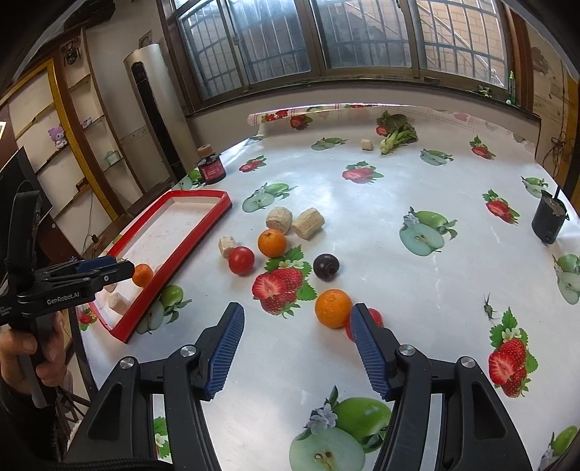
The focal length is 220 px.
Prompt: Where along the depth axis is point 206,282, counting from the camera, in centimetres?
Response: 26.9cm

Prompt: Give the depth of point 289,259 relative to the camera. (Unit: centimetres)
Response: 26.7cm

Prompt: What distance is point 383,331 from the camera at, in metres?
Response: 0.089m

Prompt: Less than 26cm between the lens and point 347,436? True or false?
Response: True

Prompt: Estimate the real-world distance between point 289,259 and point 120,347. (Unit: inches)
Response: 10.6in

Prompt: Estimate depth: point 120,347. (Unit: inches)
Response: 8.4in

